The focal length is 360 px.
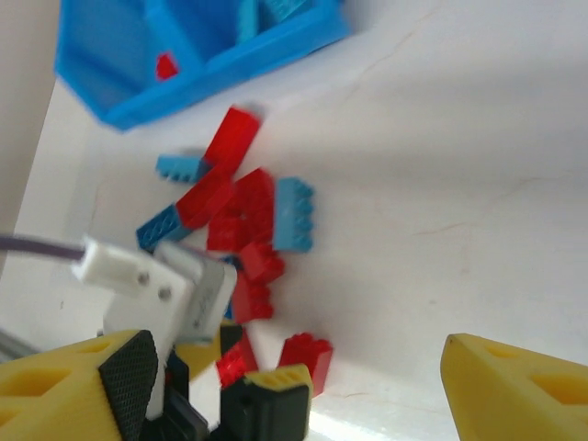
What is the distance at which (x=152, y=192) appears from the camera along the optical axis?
44.2 cm

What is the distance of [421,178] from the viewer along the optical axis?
0.966ft

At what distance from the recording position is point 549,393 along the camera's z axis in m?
0.069

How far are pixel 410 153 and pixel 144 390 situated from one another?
0.272 m

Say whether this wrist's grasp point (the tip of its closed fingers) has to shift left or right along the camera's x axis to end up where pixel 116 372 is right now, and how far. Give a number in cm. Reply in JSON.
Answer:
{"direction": "left", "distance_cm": 3.8}

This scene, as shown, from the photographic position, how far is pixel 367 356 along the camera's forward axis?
0.940 ft

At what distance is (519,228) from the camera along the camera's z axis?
10.04 inches

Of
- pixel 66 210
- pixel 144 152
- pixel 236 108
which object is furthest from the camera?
pixel 66 210

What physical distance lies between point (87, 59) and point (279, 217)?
31.4 centimetres

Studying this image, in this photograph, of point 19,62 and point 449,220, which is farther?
point 19,62

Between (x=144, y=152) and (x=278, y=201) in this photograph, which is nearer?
(x=278, y=201)

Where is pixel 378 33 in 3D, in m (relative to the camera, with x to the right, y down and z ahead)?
(0.081, -0.177, 0.339)

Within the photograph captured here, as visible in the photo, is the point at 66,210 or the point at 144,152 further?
the point at 66,210

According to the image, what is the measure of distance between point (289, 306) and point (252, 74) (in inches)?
9.23

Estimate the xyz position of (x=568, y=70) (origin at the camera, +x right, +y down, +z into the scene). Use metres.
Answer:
(0.201, -0.109, 0.260)

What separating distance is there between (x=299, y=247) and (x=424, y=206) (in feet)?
0.353

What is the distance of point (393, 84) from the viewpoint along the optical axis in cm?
32.2

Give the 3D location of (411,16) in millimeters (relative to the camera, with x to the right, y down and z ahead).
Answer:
(109, -187, 327)

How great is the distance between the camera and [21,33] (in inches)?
25.12

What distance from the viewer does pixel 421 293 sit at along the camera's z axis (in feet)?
0.909

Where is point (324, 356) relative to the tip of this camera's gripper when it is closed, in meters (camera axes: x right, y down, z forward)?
(0.024, 0.073, 0.189)

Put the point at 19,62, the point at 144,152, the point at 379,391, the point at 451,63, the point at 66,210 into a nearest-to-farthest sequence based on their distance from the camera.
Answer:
the point at 379,391 < the point at 451,63 < the point at 144,152 < the point at 66,210 < the point at 19,62

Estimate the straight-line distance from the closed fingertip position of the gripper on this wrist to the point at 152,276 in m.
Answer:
0.099

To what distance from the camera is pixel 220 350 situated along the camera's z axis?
10.56 inches

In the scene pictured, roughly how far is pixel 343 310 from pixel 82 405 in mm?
256

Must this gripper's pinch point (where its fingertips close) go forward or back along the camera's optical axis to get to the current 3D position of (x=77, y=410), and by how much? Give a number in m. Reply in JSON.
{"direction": "back", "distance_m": 0.031}

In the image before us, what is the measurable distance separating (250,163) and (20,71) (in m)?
0.556
